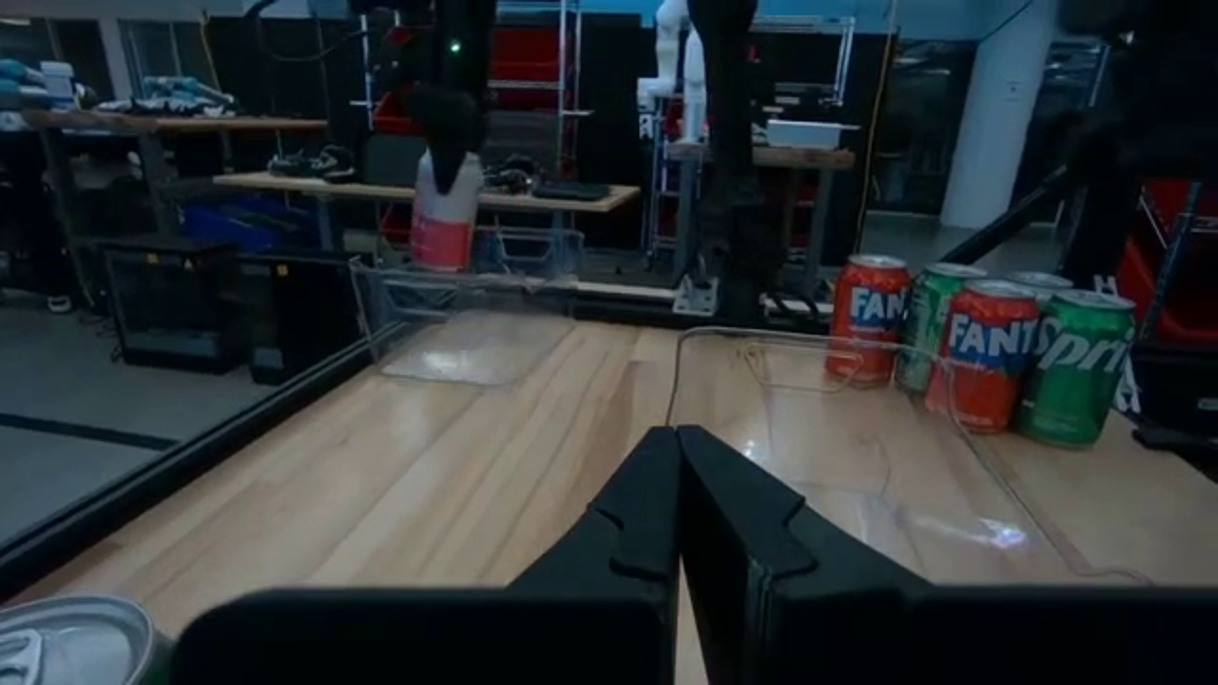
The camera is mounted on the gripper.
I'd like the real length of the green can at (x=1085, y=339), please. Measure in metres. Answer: 0.125
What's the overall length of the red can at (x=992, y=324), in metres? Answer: 0.126
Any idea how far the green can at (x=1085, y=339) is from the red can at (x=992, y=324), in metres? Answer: 0.066
